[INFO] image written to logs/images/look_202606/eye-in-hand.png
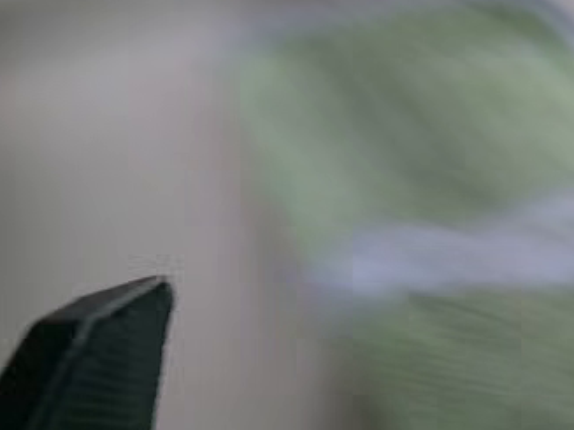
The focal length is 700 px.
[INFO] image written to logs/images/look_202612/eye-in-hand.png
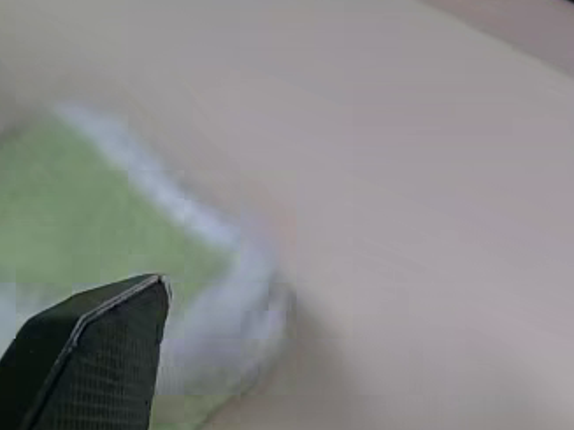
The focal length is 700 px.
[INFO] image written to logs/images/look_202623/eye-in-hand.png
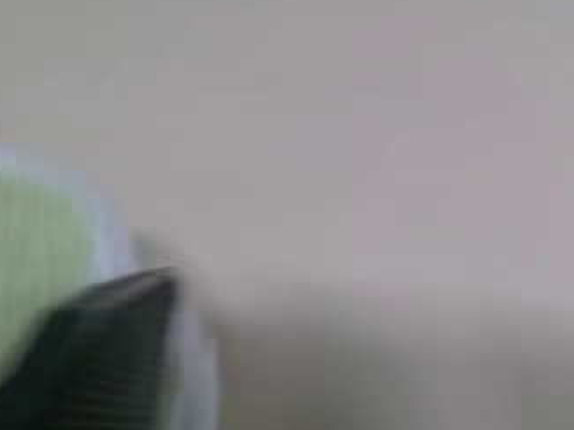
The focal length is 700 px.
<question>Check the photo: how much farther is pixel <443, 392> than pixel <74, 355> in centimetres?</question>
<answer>5.8 centimeters.</answer>
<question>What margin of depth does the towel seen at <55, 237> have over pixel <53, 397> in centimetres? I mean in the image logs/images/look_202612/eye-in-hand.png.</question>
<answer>14.0 centimeters.</answer>
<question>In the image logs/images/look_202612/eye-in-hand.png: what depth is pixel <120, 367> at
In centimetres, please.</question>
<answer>8.4 centimeters.</answer>
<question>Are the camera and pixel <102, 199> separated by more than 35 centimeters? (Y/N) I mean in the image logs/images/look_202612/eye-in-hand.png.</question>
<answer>N.</answer>
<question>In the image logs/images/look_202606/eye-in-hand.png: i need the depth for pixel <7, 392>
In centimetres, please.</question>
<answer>6.7 centimeters.</answer>
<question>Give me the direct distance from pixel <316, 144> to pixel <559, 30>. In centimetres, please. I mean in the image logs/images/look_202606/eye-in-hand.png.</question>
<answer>9.4 centimeters.</answer>
